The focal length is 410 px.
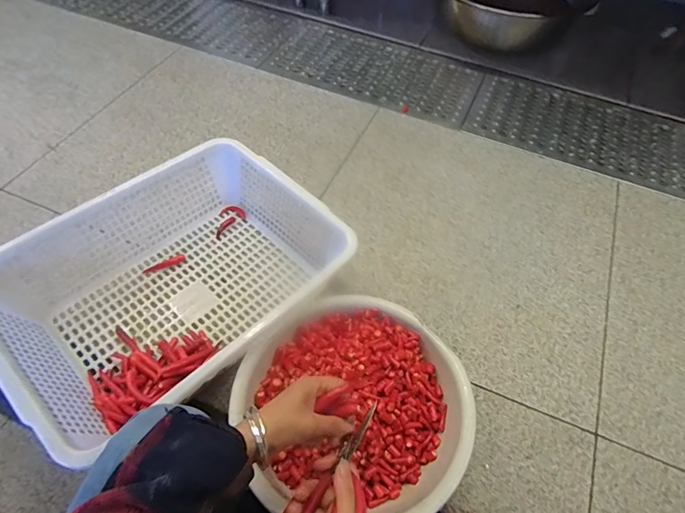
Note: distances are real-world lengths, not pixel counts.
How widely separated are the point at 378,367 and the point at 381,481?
0.486ft

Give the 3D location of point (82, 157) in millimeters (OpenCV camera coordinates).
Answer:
(-554, -212, 916)

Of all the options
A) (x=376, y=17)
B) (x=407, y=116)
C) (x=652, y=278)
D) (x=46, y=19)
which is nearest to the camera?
(x=652, y=278)

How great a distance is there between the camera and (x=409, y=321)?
2.028 ft

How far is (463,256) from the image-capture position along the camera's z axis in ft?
2.561

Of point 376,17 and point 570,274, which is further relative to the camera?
point 376,17

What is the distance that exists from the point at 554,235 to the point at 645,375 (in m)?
0.297

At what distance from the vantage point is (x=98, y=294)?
0.721 metres

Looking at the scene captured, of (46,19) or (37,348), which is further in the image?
(46,19)

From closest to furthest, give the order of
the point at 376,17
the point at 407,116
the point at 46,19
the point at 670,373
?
the point at 670,373 < the point at 407,116 < the point at 46,19 < the point at 376,17

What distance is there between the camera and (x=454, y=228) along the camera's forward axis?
82.1 centimetres

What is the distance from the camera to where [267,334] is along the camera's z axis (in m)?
0.586

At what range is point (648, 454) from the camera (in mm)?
596

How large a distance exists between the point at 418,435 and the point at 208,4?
52.32 inches

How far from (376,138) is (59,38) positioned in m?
0.917

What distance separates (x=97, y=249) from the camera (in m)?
0.708

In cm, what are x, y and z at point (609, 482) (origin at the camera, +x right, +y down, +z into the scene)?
(39.1, 33.0, 57.8)

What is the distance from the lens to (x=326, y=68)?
1.126 m

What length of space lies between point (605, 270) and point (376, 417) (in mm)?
548

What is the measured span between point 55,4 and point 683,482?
6.062 feet

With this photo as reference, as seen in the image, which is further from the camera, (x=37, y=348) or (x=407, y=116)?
(x=407, y=116)

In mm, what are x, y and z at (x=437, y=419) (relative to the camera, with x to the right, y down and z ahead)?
(135, 230, 573)

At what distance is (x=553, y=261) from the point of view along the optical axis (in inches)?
30.63
